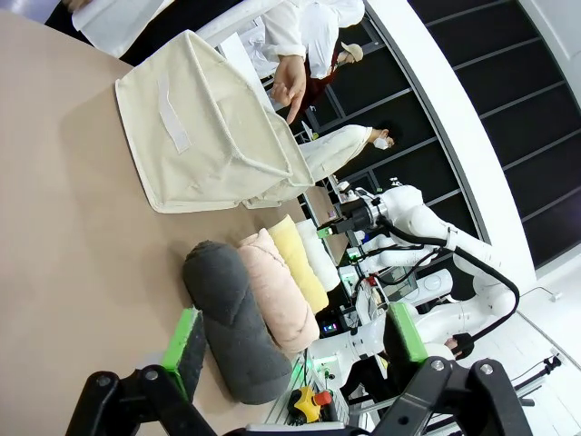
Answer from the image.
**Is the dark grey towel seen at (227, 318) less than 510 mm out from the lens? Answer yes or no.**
Yes.

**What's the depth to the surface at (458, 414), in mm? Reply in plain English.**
The range from the camera to the surface at (458, 414) is 89 mm.

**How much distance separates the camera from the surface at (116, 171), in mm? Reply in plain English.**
From the lens, the surface at (116, 171) is about 353 mm away.

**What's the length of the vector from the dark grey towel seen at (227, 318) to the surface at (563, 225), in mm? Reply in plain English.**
distance from the dark grey towel seen at (227, 318) to the surface at (563, 225) is roughly 5044 mm

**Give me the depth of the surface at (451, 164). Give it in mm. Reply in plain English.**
The camera is separated from the surface at (451, 164) by 3940 mm.

